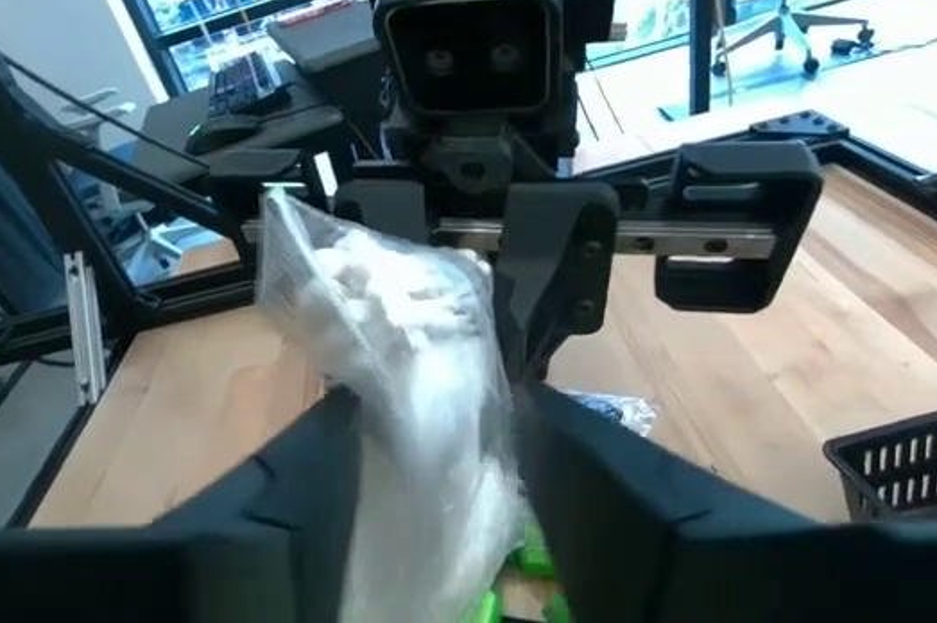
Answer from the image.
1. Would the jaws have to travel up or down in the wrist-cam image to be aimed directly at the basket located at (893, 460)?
The answer is down.
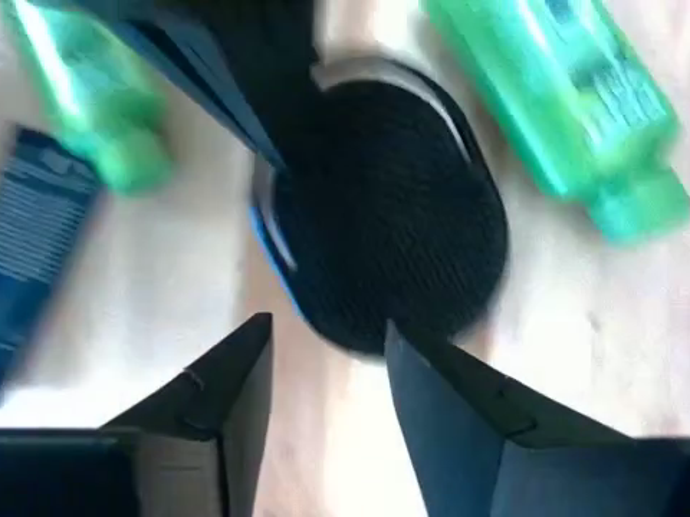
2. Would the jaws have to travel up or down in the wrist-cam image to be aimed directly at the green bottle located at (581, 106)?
The answer is up.
